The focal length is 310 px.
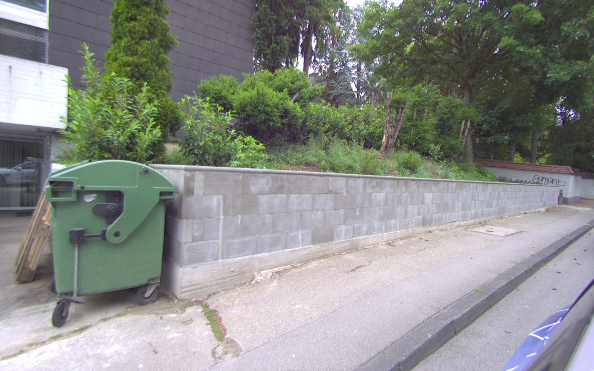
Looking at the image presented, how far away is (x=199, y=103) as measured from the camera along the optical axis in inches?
220

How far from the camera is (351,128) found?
11.0 m

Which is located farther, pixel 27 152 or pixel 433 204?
pixel 27 152

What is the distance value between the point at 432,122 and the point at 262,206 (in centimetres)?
1212

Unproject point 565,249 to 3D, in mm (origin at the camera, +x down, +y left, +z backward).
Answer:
(1417, -5940, -6701)

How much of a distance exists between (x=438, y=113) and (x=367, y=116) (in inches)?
152

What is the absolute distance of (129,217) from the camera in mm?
2867

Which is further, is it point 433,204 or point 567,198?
point 567,198

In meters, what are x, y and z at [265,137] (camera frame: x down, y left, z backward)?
(-0.98, 0.61, -6.96)

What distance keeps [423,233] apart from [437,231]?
1.94 ft

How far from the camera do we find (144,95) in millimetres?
4678

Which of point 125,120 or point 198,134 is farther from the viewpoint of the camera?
point 198,134

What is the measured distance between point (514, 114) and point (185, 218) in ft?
61.6

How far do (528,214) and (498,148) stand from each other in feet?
40.5

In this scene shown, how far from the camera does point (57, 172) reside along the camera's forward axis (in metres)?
2.57

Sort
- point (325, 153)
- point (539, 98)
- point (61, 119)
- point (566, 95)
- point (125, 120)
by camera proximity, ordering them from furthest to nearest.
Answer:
1. point (539, 98)
2. point (566, 95)
3. point (325, 153)
4. point (125, 120)
5. point (61, 119)

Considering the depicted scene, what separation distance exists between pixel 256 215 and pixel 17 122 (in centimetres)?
609

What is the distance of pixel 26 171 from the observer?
29.5 ft

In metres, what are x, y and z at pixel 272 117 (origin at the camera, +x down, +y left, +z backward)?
(-1.27, 0.43, -6.29)

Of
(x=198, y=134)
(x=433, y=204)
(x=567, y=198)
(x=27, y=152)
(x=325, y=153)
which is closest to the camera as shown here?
(x=198, y=134)

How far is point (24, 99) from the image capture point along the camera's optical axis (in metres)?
6.50

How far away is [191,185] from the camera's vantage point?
3.35 m

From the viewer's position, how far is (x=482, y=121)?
55.6ft
